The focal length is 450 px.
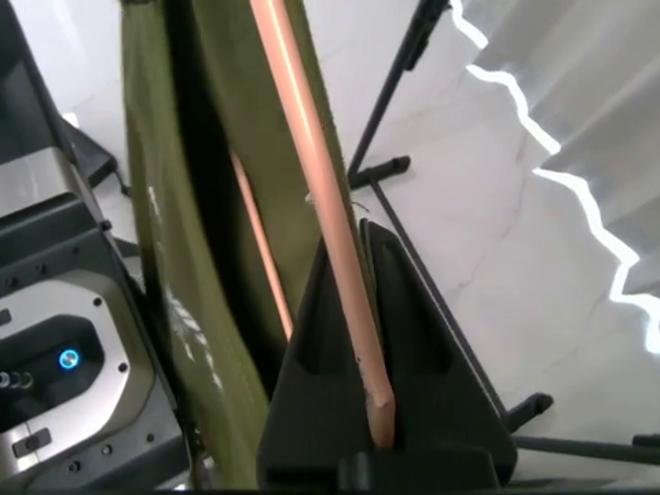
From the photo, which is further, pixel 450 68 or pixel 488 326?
pixel 450 68

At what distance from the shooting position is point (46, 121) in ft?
1.318

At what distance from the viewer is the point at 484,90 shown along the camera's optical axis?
4.696 ft

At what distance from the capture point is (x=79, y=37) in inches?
47.48

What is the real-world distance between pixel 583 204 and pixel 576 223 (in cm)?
7.1

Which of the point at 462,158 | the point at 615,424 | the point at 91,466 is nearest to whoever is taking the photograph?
the point at 91,466

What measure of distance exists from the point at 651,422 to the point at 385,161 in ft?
3.171

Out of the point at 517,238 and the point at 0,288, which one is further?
the point at 517,238

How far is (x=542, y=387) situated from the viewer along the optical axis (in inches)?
44.11

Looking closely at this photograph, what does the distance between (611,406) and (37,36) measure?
1.813m

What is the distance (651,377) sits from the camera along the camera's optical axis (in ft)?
3.871

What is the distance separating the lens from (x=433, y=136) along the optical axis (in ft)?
4.373

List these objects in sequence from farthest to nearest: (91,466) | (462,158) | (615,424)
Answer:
(462,158) > (615,424) > (91,466)

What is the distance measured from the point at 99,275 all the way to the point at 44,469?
0.514ft

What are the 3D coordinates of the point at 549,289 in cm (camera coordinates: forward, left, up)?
(121.8, -59.6, -11.4)

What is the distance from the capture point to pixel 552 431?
1.086 m

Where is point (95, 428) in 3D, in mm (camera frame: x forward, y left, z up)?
(338, 183, -141)

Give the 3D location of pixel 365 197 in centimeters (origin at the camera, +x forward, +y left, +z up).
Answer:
(121.5, -9.4, 13.8)

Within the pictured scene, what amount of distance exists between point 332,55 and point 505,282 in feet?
2.780

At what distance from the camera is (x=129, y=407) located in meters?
0.352

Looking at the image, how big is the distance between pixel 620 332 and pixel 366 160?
83.7 centimetres

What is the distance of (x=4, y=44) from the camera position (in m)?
0.414
